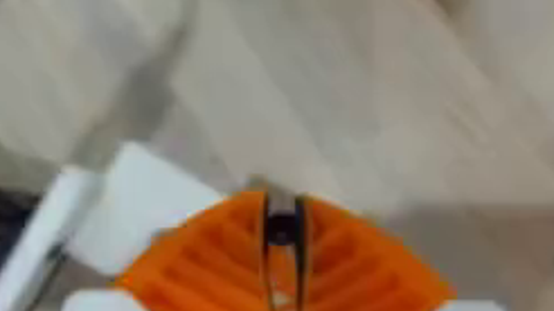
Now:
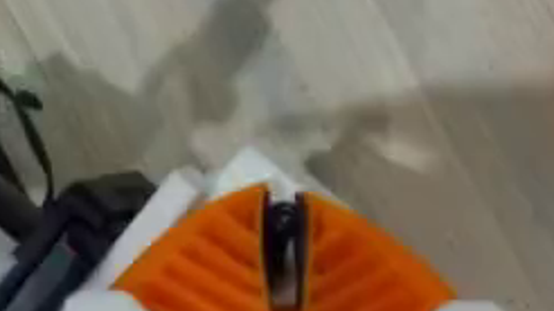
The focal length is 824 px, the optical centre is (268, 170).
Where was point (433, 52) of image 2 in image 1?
[324, 120]
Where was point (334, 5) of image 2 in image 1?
[236, 84]
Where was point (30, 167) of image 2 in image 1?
out of view
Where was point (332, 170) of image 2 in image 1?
hidden
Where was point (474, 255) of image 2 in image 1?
hidden
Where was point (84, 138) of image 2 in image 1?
hidden
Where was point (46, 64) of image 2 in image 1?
out of view
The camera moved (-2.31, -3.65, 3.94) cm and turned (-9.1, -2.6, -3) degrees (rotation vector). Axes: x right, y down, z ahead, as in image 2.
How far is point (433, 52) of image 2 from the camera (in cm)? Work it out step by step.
Same point in image 1: (324, 120)
Lens distortion: small
Corrected for the turn = (324, 120) rotated by (9.1, 2.6, 3) degrees = (370, -10)
Parallax in x = 370 − 433 = -63 px
Pixels from centre = 370 − 268 = 102 px
Depth = (focal length × move right − pixels from centre × move ahead) ÷ parallax = (824 × (-2.31) − 102 × 3.94) ÷ (-63) = (-1903.44 − 401.88) ÷ (-63) = -2305.32 ÷ (-63) = 36.6 cm
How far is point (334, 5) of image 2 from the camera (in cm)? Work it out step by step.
Same point in image 1: (236, 84)
Lens distortion: small
Corrected for the turn = (236, 84) rotated by (9.1, 2.6, 3) degrees = (281, -52)
Parallax in y = -52 − 5 = -57 px
Pixels from centre = -52 − 170 = -222 px
Depth = (focal length × move down − pixels from centre × move ahead) ÷ parallax = (824 × (-3.65) − (-222) × 3.94) ÷ (-57) = (-3007.6 − (-874.68)) ÷ (-57) = -2132.92 ÷ (-57) = 37.4 cm
